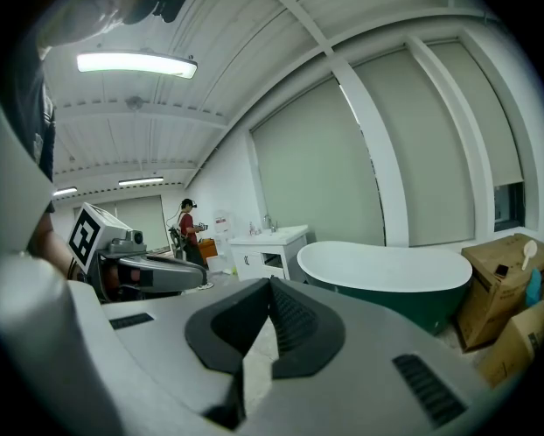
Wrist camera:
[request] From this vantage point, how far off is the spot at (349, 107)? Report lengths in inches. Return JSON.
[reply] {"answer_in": 40.6}
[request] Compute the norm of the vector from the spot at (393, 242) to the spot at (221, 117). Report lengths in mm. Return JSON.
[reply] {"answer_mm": 2926}
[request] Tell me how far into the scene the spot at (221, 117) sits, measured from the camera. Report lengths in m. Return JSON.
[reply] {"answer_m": 1.859}
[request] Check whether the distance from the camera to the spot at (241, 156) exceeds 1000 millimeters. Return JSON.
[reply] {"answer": true}
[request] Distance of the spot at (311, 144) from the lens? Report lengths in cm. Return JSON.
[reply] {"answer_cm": 142.2}
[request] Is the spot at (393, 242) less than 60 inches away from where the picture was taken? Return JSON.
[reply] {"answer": true}
